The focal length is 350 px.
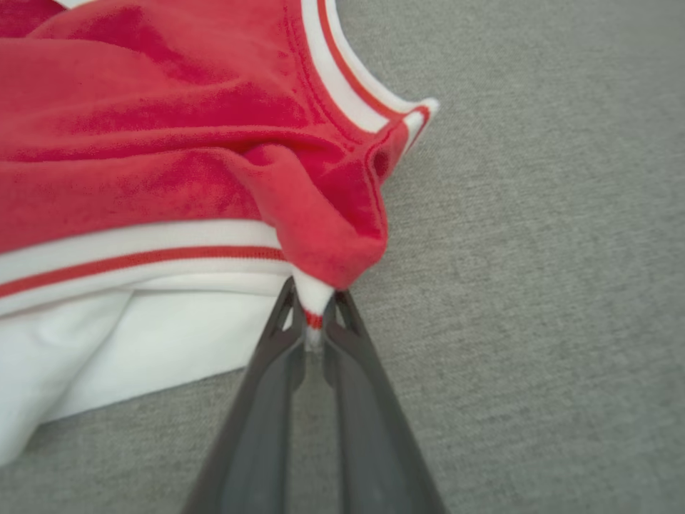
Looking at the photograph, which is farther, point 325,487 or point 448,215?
point 448,215

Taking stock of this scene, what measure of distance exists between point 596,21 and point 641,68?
36mm

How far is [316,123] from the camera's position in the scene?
126mm

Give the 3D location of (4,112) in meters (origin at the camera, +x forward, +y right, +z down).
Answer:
(0.107, -0.119, -0.051)

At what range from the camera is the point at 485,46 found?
16.3cm

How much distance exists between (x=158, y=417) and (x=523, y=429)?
95 mm

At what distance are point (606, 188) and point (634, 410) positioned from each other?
2.81 inches

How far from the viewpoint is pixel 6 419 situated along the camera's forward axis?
0.253ft

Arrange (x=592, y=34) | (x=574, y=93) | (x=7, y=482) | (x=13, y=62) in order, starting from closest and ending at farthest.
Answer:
1. (x=7, y=482)
2. (x=13, y=62)
3. (x=574, y=93)
4. (x=592, y=34)

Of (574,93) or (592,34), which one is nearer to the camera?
(574,93)

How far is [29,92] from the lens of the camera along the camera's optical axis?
11.1 centimetres

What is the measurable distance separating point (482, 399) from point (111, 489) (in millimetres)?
98

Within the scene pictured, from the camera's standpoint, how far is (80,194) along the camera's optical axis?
0.095 meters

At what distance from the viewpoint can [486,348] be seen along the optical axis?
103 millimetres

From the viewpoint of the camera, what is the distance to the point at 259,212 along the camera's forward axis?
107mm

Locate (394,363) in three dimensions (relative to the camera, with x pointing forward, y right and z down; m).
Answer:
(0.099, 0.014, 0.029)

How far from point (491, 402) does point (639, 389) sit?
4.1cm

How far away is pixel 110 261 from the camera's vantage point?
0.309 feet

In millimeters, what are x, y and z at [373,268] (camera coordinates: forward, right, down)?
(111, 9, 3)

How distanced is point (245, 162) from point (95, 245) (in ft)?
0.166

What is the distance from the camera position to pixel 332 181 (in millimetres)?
109

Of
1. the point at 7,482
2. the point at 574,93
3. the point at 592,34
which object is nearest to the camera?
the point at 7,482
